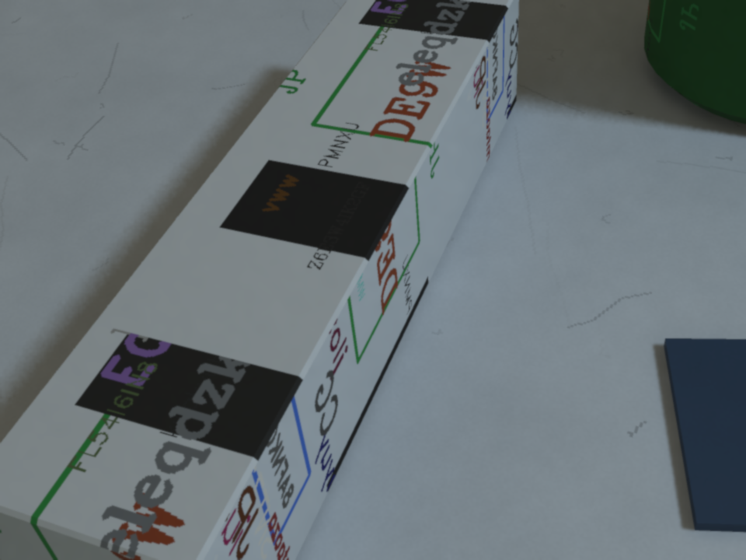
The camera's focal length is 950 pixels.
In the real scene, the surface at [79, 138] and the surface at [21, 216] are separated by 3.8 centimetres, point to point.
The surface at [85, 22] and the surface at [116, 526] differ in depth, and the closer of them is the surface at [116, 526].
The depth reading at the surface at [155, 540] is 15.3 centimetres.
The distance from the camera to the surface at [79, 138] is 30.6 centimetres.
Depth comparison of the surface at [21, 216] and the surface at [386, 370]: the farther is the surface at [21, 216].
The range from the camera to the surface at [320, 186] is 21.5 centimetres.
